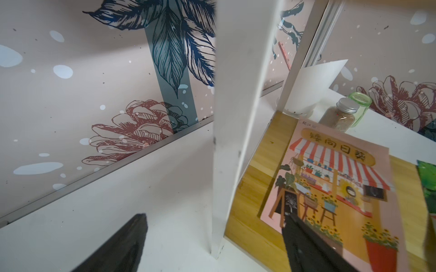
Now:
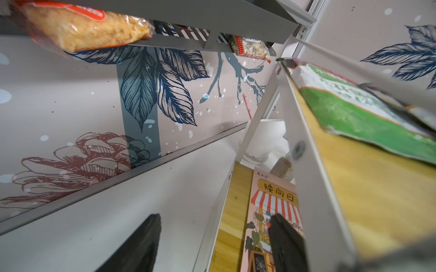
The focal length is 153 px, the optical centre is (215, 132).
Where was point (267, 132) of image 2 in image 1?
[311, 79]
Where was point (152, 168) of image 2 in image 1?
[191, 132]
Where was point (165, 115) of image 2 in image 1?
[196, 79]
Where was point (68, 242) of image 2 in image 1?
[133, 188]
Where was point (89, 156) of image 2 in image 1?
[138, 123]
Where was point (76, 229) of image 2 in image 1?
[138, 180]
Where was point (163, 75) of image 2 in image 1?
[189, 34]
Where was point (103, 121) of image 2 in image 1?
[143, 88]
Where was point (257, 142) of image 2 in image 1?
[298, 94]
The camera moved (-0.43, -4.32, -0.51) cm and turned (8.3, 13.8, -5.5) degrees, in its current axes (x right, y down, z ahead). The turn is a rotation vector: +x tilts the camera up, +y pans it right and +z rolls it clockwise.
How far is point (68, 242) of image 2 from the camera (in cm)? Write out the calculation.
Match in image 1: (133, 188)
Lens distortion: small, but non-square pixels can throw off triangulation
Depth by eye ~ 26.8 cm
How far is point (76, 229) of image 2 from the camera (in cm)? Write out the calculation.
Match in image 1: (138, 180)
Lens distortion: small, but non-square pixels can throw off triangulation
Depth by eye ~ 28.3 cm
